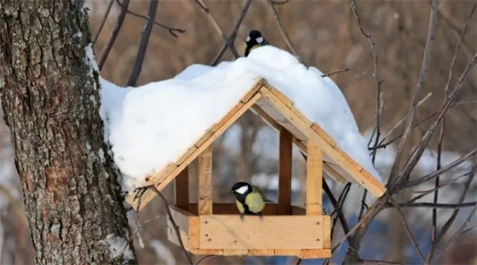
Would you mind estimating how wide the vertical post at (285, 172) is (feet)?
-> 0.1 ft
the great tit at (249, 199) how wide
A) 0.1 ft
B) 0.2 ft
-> B
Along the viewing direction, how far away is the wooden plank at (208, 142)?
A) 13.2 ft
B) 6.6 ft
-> B
